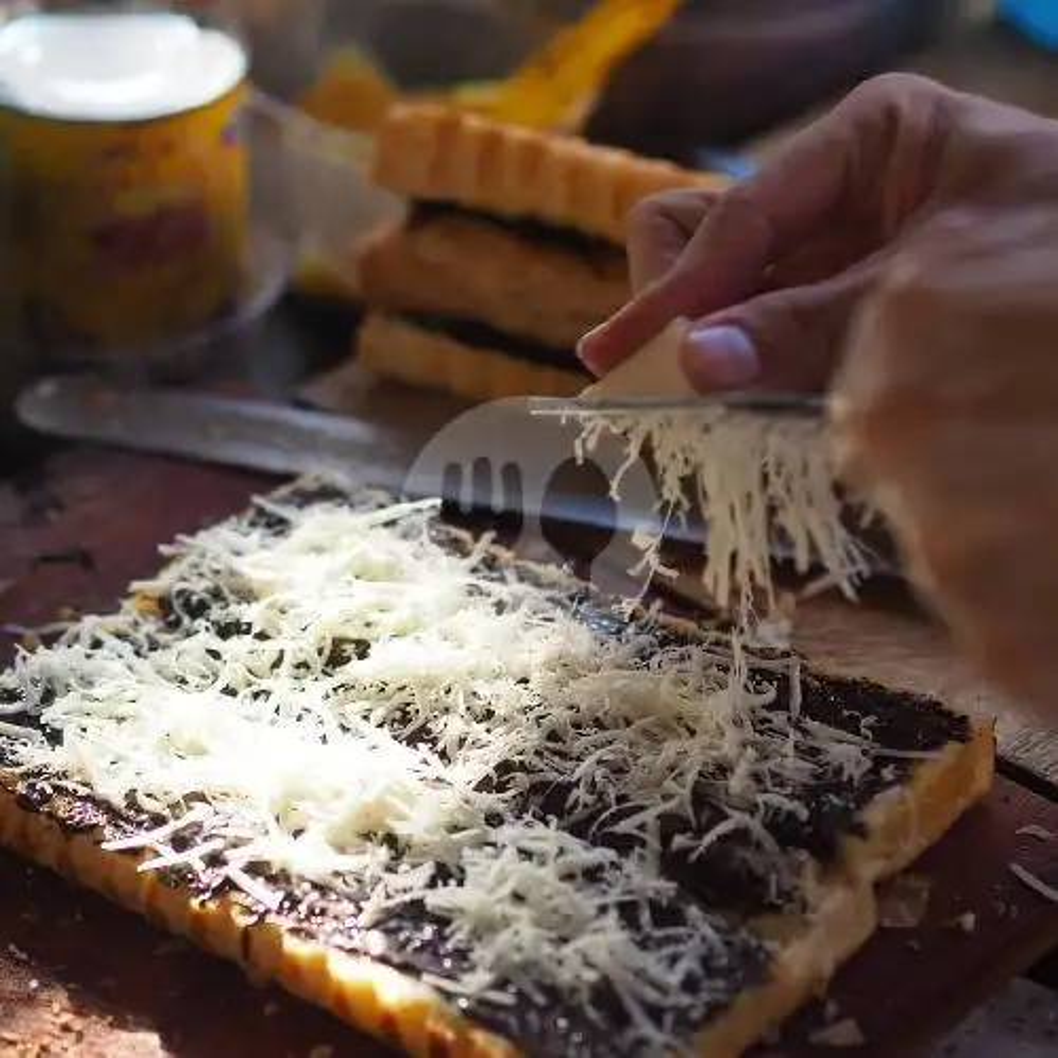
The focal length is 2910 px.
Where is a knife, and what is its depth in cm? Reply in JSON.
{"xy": [352, 447], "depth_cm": 88.3}
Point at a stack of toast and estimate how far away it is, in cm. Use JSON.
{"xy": [498, 252], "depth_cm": 92.1}
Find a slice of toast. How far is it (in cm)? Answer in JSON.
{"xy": [517, 172], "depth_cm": 91.5}
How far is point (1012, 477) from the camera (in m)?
0.624
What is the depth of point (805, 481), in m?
0.679
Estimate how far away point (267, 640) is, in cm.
76.5
